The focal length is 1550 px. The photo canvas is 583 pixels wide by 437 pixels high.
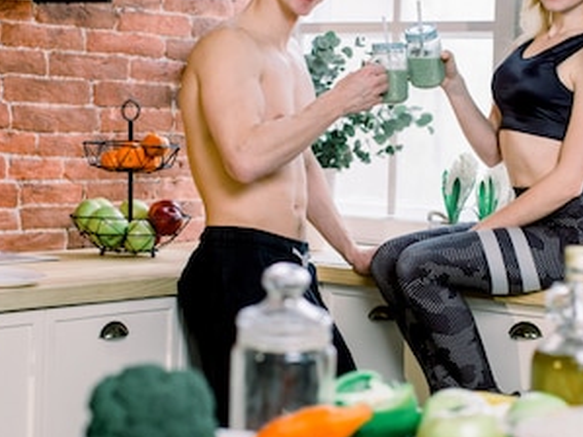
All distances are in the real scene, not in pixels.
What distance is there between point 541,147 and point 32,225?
1428 mm

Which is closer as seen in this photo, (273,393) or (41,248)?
(273,393)

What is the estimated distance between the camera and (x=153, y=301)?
3.87 metres

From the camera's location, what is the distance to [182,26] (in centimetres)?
465

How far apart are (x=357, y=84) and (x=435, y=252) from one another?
519mm

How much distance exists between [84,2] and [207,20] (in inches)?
21.5

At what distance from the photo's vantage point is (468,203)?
175 inches

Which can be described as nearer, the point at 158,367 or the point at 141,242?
the point at 158,367

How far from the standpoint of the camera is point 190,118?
144 inches

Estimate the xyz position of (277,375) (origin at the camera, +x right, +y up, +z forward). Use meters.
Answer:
(-0.02, -0.18, 1.75)

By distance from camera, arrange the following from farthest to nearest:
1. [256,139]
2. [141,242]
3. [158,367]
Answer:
[141,242], [256,139], [158,367]

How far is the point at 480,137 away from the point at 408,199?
85cm

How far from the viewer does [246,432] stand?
1.80 meters

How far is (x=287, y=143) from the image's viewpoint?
3.46 m

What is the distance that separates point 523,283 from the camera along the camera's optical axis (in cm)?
366

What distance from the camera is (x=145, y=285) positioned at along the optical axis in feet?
12.5

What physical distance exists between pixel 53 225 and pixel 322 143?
79 cm

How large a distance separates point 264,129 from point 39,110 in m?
1.03

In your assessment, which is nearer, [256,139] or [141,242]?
[256,139]

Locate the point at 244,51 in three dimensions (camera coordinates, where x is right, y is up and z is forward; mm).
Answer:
(-107, 382, 3552)

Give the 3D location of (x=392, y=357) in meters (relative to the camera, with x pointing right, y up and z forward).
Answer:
(0.26, -0.36, 4.03)

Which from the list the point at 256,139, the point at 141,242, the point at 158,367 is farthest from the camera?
the point at 141,242

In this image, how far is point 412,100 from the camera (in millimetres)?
4718
